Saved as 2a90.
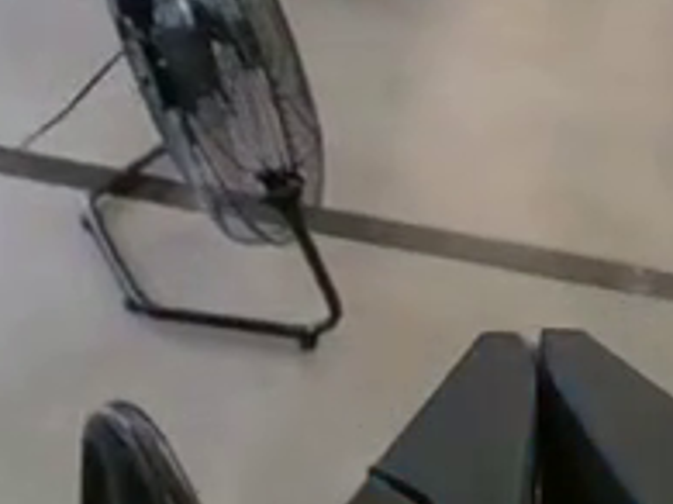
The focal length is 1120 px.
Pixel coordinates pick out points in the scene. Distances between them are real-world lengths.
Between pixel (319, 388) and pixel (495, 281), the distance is 0.39 m.
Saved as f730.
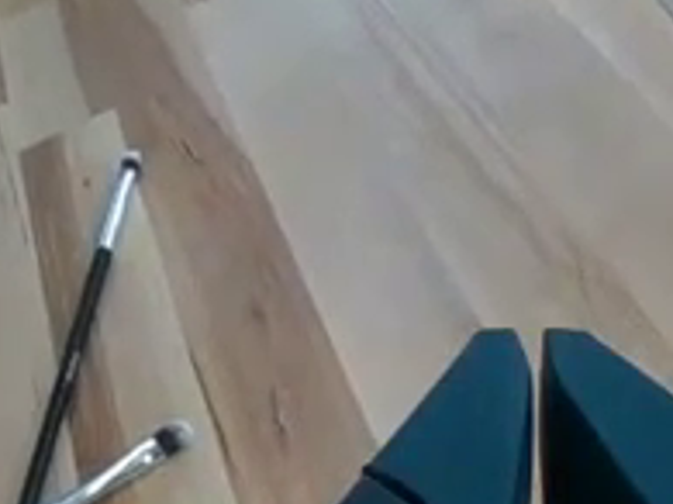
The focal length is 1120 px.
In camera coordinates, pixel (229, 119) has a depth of 0.45 m.
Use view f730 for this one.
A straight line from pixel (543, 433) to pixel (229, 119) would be 0.37 m long.
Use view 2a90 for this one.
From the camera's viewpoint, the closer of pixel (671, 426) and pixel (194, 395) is pixel (671, 426).
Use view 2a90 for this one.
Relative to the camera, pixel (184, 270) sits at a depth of 1.70 m.
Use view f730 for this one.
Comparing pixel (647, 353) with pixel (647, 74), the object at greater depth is pixel (647, 74).
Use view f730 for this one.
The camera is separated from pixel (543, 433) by 0.09 m.
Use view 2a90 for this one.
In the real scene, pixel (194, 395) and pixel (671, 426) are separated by 1.47 m, point to point.
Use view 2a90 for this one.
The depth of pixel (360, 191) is 1.94 m.
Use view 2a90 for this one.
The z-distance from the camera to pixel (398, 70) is 2.28 m.
